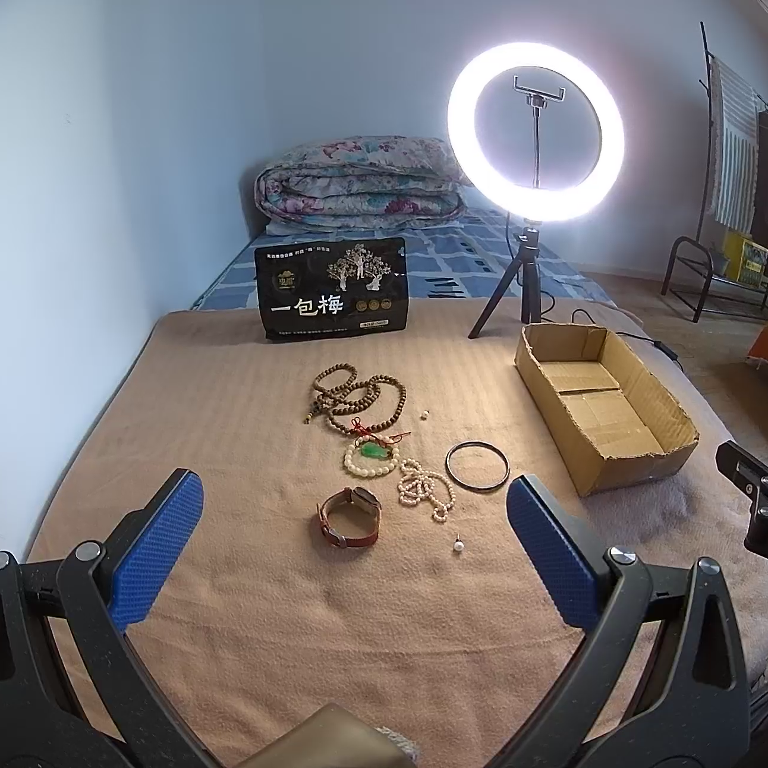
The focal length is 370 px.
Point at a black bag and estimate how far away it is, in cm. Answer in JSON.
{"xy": [332, 289], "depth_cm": 55.6}
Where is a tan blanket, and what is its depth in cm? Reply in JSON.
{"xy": [242, 619], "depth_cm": 24.3}
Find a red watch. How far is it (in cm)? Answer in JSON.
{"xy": [349, 518], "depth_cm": 32.5}
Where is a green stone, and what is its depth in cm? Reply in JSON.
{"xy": [371, 450], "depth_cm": 39.4}
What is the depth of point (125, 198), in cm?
50.1
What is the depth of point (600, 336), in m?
0.470
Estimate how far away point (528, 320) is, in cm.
60.2
